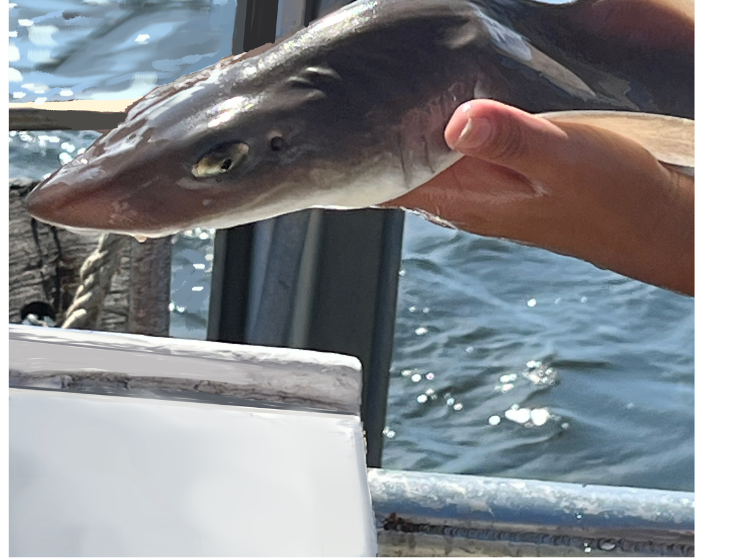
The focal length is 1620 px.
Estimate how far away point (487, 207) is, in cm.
120.7
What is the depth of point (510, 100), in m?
1.173
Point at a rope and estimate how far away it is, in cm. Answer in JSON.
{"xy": [93, 286], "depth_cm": 126.0}
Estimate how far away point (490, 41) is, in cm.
118.2
